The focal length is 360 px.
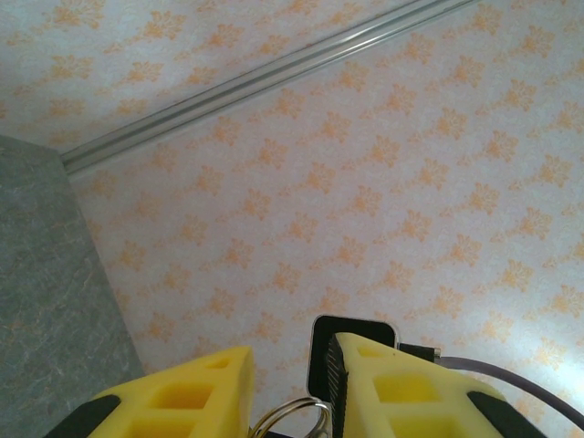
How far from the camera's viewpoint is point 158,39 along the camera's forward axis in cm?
44.4

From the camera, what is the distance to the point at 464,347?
2.024 ft

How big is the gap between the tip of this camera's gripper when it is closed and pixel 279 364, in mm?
589

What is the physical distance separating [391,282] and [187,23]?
0.501 meters

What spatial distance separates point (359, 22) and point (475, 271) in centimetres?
46.6

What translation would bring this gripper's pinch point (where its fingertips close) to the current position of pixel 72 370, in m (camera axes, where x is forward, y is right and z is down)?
(0.366, -0.279, 0.161)

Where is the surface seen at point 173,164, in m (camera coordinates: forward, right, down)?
(0.652, -0.207, -0.100)

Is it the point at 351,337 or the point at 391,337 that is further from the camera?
the point at 391,337

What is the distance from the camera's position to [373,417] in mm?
57

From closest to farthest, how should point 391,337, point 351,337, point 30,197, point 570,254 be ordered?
1. point 351,337
2. point 391,337
3. point 30,197
4. point 570,254

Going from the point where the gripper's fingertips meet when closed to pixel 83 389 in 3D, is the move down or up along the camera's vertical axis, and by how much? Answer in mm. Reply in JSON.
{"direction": "down", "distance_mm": 186}

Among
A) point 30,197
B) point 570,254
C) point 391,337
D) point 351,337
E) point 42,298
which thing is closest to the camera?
point 351,337

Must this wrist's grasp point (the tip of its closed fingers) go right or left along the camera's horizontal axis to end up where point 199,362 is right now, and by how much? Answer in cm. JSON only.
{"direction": "left", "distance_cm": 2.1}

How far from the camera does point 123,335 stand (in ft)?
1.942

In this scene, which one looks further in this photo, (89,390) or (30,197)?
(30,197)

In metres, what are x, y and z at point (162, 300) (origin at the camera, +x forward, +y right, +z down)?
(0.653, -0.227, 0.147)

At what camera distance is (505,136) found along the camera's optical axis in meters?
0.612

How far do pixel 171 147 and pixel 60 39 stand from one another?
27.9 centimetres

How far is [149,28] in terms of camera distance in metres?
0.420

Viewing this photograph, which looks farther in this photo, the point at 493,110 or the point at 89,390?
the point at 493,110

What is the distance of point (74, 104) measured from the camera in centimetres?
50.5

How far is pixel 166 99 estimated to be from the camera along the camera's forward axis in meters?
0.598

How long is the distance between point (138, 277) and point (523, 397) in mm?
708

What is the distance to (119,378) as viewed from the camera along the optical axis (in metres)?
0.541

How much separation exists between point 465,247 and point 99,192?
0.666 metres

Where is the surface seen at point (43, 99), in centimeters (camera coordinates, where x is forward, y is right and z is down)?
(46.7, -32.1, -15.8)

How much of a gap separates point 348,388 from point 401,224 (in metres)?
0.589
